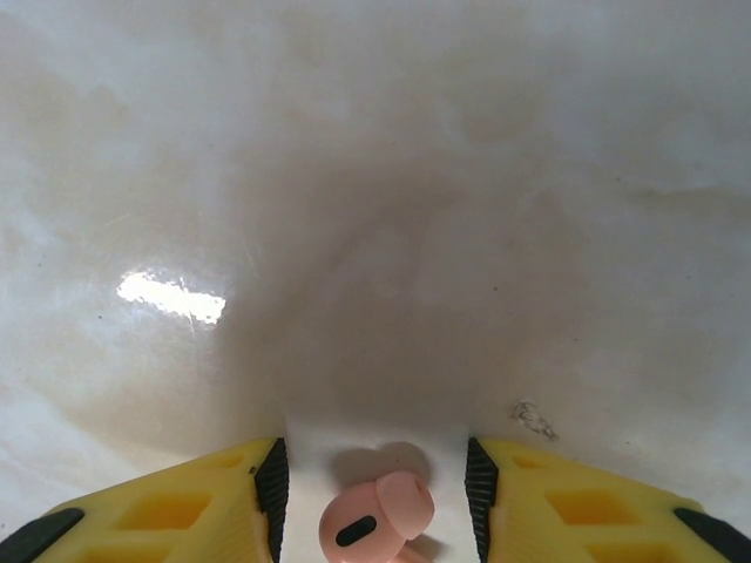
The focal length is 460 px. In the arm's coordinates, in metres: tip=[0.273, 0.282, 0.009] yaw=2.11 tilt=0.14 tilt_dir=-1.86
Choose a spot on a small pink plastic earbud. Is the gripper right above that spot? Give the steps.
Small pink plastic earbud: at (366, 527)
Where the gripper would land: (378, 460)
Offset right in the picture: about -0.002 m
Offset up in the picture: about -0.008 m
Picture right, in the arm's axes = (cos(yaw), sin(yaw)) = (cos(2.11), sin(2.11)) = (-0.513, 0.858)
Picture up, in the arm's axes = (-sin(yaw), cos(yaw)) = (-0.858, -0.513)
Move = offset right * picture right + offset up * picture up = -0.002 * (-0.513, 0.858) + (-0.008) * (-0.858, -0.513) = (0.008, 0.002) m
Goal = tip + move = (0.273, 0.282) + (0.008, 0.002) = (0.281, 0.284) m
Distance to move = sqrt(0.008^2 + 0.002^2) = 0.008 m
Lined up (within 0.02 m)? 0.008 < 0.02, so yes
